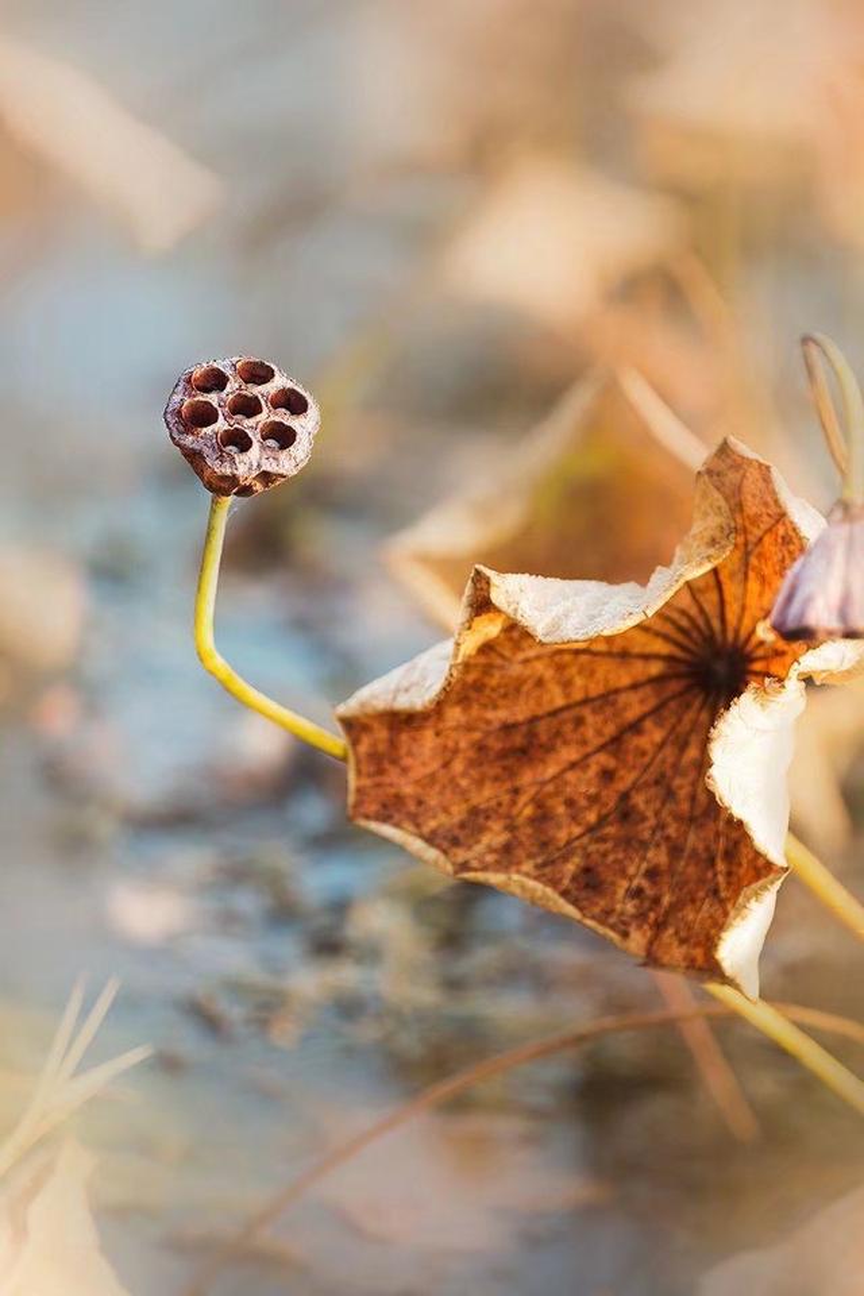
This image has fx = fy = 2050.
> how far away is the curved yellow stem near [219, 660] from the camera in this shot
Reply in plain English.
Around 1.0 m.
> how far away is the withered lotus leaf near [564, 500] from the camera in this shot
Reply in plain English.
Around 1.4 m.
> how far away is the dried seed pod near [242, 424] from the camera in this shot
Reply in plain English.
Around 0.9 m.
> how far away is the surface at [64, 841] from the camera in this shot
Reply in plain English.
Around 1.5 m.
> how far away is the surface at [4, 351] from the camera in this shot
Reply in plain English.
Around 1.7 m.
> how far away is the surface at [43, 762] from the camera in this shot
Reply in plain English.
Around 1.5 m.
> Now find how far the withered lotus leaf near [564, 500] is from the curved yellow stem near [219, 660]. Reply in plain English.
Approximately 0.5 m.
